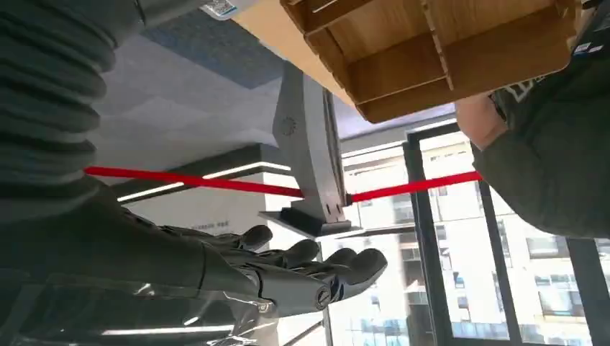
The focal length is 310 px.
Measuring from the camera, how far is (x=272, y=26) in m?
0.39

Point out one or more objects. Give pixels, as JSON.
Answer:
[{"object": "small label", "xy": [224, 8]}, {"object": "tray", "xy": [431, 58]}]

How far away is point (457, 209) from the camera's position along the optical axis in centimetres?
334.3

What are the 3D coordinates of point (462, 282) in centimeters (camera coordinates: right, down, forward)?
(163.1, 111.5, 320.6)

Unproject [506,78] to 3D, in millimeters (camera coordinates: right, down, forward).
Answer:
(189, -91, 291)

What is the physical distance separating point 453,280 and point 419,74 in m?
3.48

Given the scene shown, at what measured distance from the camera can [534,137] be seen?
74.5 centimetres

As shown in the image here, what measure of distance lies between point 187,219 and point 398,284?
2.62 meters

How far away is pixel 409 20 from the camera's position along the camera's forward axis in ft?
1.01

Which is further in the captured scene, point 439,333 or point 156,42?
point 439,333

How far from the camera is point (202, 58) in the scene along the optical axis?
5.737 feet

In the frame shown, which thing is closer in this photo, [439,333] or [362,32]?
[362,32]

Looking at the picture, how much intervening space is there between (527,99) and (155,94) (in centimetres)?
206.8

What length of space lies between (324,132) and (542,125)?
983mm

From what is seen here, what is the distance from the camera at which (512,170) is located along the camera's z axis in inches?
30.04

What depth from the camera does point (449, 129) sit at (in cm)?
330.0

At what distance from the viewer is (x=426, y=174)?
3.71 meters
